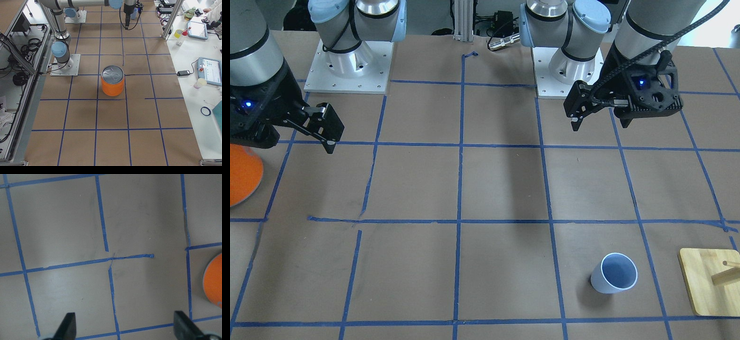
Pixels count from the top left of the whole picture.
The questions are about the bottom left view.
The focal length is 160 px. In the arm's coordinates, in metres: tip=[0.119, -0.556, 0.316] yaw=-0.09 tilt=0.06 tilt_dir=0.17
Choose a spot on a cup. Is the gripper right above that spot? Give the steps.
Cup: at (215, 283)
Where the gripper would land: (110, 267)
Gap right in the picture: about 0.279 m
Gap up in the picture: about -0.041 m
Picture right, in the arm's axes = (cos(yaw), sin(yaw)) = (cos(-0.09), sin(-0.09)) = (0.996, -0.090)
Picture up, in the arm's axes = (-sin(yaw), cos(yaw)) = (0.090, 0.996)
Move = gap right * picture right + gap up * picture up = 0.279 * (0.996, -0.090) + (-0.041) * (0.090, 0.996) = (0.274, -0.066) m
New position = tip + move = (0.119, -0.556) + (0.274, -0.066) = (0.393, -0.622) m
Distance to move = sqrt(0.274^2 + (-0.066)^2) = 0.282 m
Lined up (within 0.02 m)? 0.282 >= 0.02, so no
